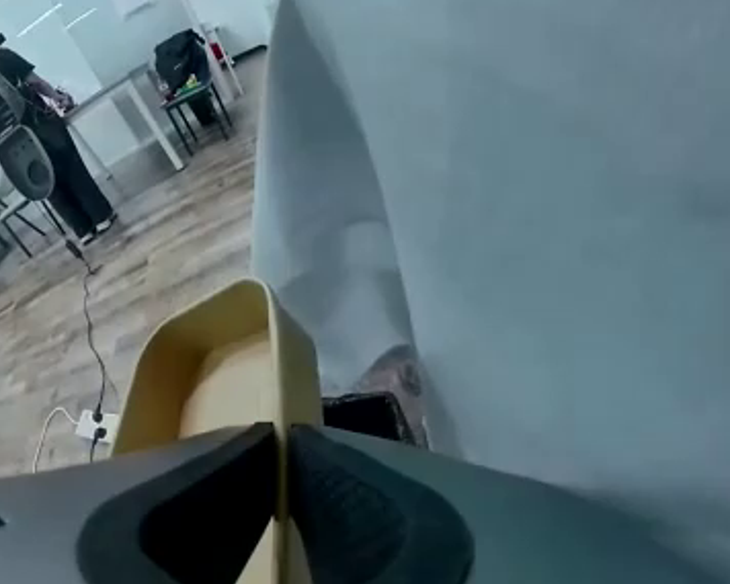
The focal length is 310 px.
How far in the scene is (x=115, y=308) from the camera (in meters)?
1.098

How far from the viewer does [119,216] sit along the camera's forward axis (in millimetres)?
1627

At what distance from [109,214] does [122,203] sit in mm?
230

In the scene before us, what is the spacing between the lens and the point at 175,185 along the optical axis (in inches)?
66.55

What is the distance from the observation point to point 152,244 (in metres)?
1.329

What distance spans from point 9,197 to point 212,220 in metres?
2.125

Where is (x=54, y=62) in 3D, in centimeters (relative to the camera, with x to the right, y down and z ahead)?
(-269.6, -215.4, 148.8)

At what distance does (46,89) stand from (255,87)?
2160 millimetres

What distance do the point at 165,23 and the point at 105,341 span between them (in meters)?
2.888

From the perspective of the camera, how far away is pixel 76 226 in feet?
4.687

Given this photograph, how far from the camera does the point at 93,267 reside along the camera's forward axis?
1.334 metres

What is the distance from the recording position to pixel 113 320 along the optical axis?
1.055 metres

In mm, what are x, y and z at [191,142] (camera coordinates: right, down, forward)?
(-1389, -1263, 2135)

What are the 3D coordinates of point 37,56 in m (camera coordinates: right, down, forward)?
(-2.817, -2.201, 1.356)

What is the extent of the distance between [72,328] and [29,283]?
1.053 metres

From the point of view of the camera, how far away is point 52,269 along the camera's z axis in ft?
4.710

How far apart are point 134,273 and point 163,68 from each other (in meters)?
1.631

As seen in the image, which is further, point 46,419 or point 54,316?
point 54,316

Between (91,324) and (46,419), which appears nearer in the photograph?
(46,419)

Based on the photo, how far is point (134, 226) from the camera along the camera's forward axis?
1.488 meters
